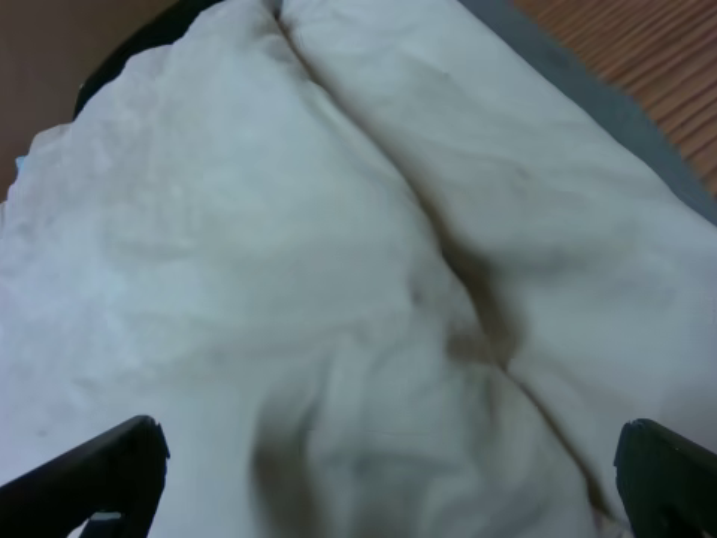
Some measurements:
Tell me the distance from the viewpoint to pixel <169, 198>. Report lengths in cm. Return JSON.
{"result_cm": 18.2}
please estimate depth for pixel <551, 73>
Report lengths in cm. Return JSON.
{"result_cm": 17.6}
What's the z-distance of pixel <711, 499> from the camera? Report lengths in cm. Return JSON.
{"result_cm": 6.5}
